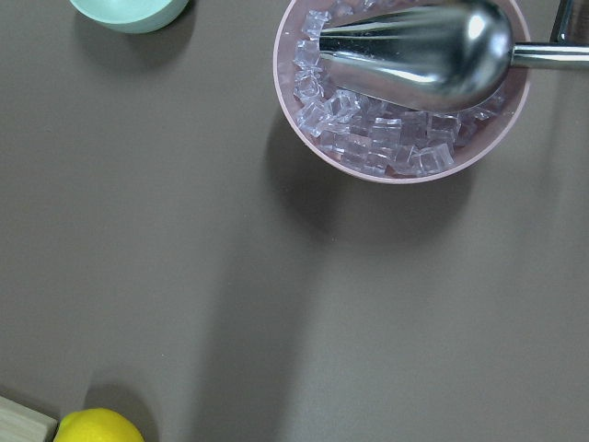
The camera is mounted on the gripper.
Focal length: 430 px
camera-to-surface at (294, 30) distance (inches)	14.2
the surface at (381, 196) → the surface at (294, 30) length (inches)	6.6
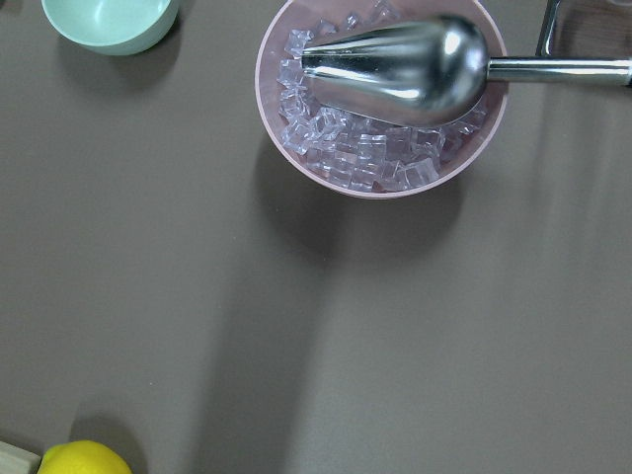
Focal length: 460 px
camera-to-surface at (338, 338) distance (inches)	16.5
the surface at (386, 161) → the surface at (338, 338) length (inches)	6.5
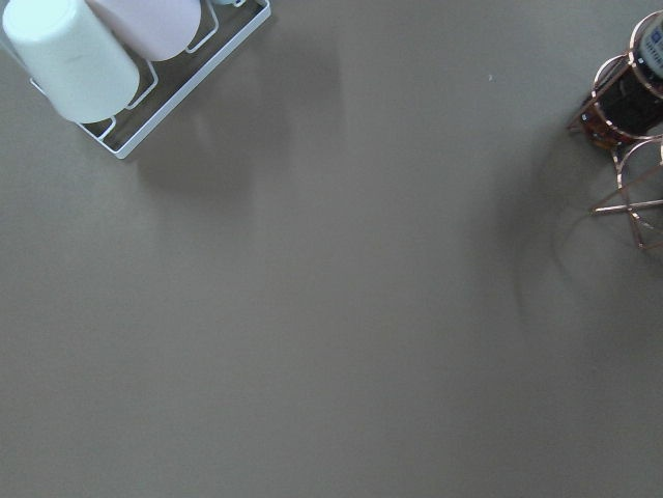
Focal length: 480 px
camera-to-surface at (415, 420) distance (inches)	16.3
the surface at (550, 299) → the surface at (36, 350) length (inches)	18.4
